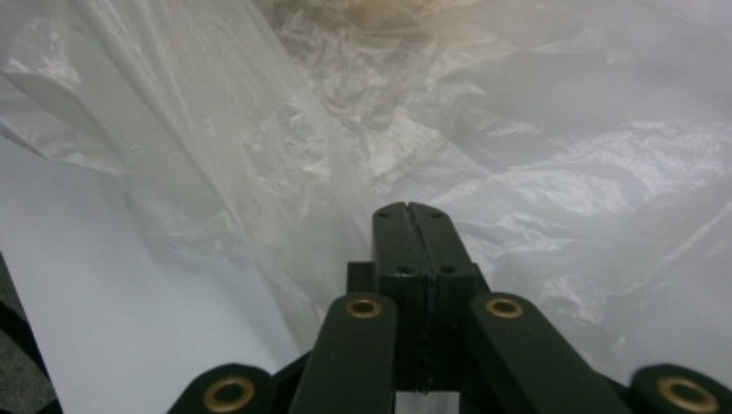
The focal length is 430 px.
(1) distance camera point (163, 314)
Report lengths in metres. Digits only.
Solution: 0.118
(2) please estimate depth for point (366, 403)
Report lengths in metres. Digits only.
Solution: 0.052
(3) What is the distance between point (393, 261) and point (428, 212), measured point to point (metres)? Digits only.
Solution: 0.024
